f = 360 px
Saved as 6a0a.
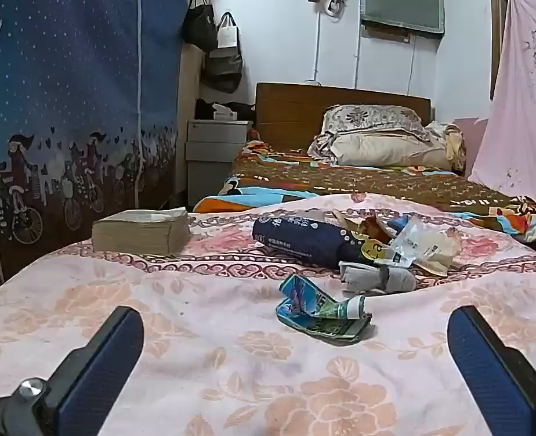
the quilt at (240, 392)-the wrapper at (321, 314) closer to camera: the quilt
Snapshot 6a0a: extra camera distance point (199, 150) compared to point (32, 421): 91.4 inches
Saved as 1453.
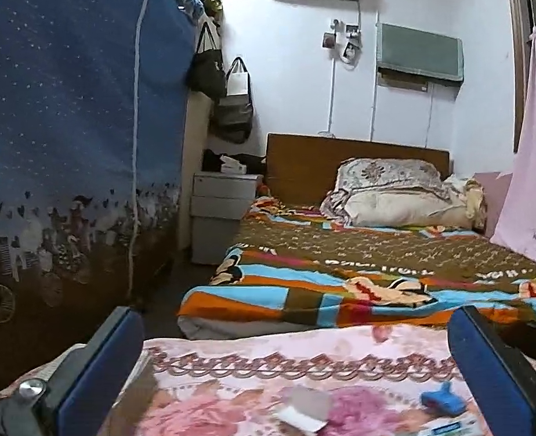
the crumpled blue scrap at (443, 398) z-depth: 9.8 inches
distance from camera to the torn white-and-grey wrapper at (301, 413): 10.5 inches
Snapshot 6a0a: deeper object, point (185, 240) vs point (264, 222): point (185, 240)
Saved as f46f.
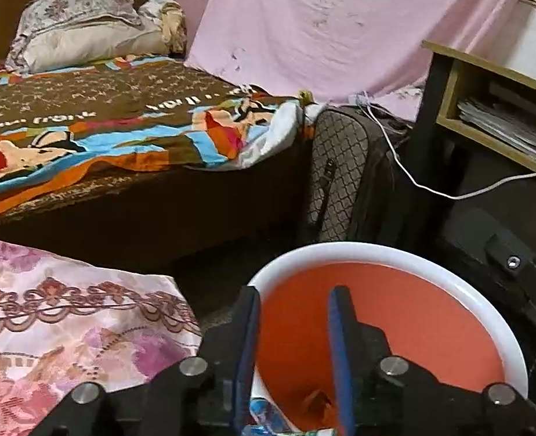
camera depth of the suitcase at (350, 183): 31.8 inches
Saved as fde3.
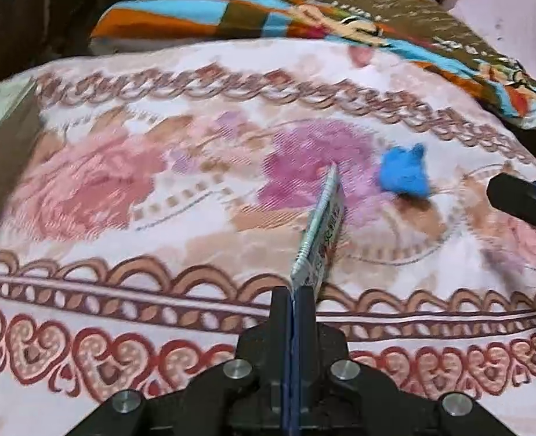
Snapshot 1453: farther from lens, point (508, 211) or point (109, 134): point (508, 211)
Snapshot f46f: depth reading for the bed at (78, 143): 28.9 inches
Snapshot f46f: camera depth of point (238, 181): 30.0 inches
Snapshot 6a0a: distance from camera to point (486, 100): 74.8 inches
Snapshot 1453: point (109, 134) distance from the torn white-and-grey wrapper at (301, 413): 40.8 inches
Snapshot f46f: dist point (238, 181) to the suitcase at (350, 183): 10.2 inches
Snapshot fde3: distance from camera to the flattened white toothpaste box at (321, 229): 5.7 inches
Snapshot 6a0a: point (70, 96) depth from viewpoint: 33.7 inches
